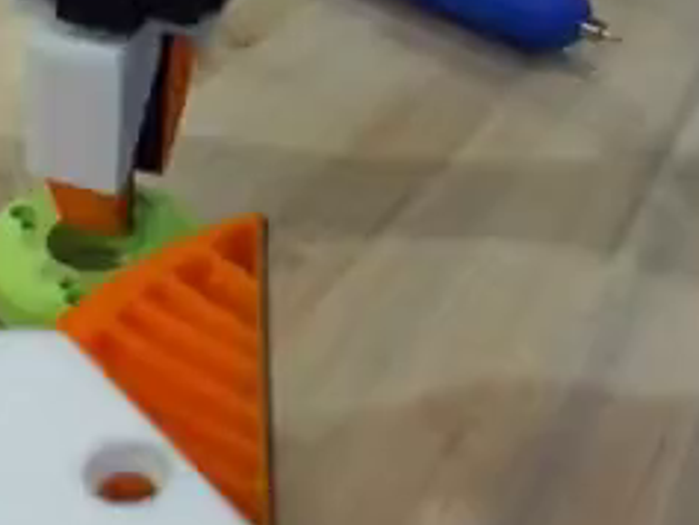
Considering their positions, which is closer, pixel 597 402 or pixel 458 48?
pixel 597 402

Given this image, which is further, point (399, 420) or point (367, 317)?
point (367, 317)

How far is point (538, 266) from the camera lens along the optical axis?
47.4 cm

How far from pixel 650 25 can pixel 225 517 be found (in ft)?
2.04

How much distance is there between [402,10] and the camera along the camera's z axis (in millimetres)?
659

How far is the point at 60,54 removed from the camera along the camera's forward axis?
34.5 centimetres

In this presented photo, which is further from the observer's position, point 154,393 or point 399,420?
point 399,420

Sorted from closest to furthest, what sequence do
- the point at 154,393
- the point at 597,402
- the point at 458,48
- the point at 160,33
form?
the point at 154,393 < the point at 160,33 < the point at 597,402 < the point at 458,48

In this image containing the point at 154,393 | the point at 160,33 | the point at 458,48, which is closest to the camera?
the point at 154,393

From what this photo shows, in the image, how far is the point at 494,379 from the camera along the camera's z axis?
416mm

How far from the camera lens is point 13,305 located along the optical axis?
15.09 inches

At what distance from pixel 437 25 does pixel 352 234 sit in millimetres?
222

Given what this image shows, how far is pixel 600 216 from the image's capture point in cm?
51.1

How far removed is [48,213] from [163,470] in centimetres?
30.9

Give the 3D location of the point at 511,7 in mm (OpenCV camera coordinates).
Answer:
(91, -145, 611)

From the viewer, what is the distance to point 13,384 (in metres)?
0.14

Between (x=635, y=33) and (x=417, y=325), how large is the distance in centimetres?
32.8

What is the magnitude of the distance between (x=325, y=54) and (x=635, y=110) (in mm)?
172

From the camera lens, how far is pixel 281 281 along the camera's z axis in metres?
0.44

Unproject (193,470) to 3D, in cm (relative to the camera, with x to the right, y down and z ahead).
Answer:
(-1.9, 2.6, 13.3)

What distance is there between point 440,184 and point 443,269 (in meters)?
0.07

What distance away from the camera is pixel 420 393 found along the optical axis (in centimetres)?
40.4

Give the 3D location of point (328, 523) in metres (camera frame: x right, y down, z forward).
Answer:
(-0.007, 0.084, 0.353)
